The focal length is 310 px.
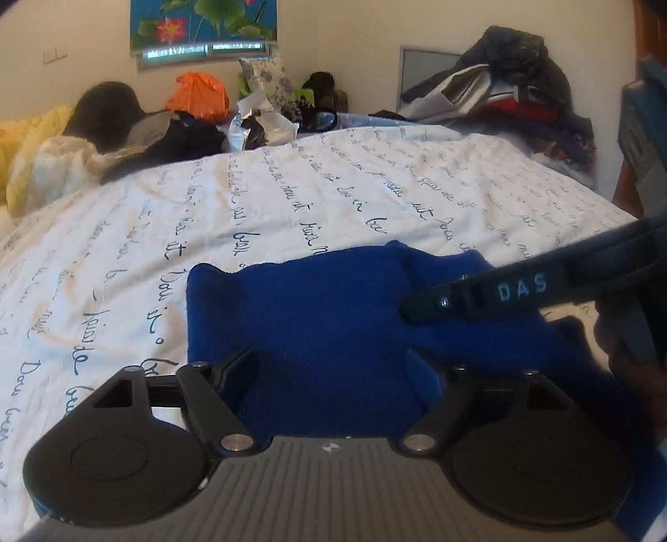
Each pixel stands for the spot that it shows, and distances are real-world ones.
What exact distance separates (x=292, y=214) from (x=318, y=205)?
3.5 cm

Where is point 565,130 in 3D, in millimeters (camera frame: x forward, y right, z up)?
(1175, 1299, 812)

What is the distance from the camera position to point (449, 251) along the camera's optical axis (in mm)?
273

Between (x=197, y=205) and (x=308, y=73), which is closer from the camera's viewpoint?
(x=197, y=205)

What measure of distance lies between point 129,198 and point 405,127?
2.142 feet

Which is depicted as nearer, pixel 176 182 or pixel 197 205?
pixel 197 205

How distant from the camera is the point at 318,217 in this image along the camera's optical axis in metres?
0.328

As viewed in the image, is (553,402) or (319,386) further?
(319,386)

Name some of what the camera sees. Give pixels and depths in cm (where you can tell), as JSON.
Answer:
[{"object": "yellow blanket", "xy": [29, 154]}, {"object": "small blue knit garment", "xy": [317, 317], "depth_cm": 17.4}, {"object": "white bed sheet", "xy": [292, 200], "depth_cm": 36.4}]

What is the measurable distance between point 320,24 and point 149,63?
1.673 meters

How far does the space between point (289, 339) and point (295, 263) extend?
0.073 m

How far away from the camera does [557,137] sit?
3.939 ft

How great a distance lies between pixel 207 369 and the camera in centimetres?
10.4

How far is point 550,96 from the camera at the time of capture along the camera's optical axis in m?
1.072

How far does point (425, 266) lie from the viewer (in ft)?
0.677

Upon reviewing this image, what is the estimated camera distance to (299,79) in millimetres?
2412

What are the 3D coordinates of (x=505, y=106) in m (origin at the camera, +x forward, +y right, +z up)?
(1.251, 0.932, 0.908)

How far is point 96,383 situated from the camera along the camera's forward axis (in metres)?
0.149
